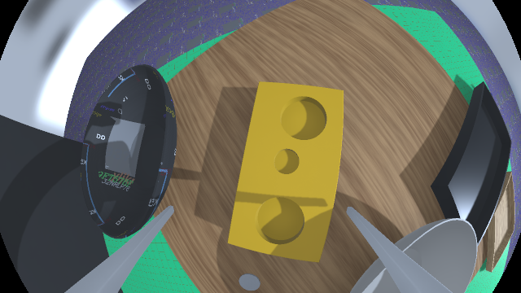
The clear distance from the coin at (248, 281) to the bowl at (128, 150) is 10cm.
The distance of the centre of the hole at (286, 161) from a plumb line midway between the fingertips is 4cm.
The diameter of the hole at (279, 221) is 3cm.
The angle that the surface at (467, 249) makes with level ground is 72°.
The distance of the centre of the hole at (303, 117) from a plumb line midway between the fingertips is 7cm.
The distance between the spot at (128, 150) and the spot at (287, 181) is 21cm.
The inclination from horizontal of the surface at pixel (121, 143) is 39°.
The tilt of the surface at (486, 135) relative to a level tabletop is 0°.
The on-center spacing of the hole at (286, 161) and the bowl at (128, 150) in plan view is 16cm.
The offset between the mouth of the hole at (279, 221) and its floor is 1cm.
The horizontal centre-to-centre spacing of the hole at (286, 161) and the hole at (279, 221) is 4cm.
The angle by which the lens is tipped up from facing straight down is 17°.
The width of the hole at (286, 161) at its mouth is 2cm.
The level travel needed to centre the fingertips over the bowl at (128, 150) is 15cm.
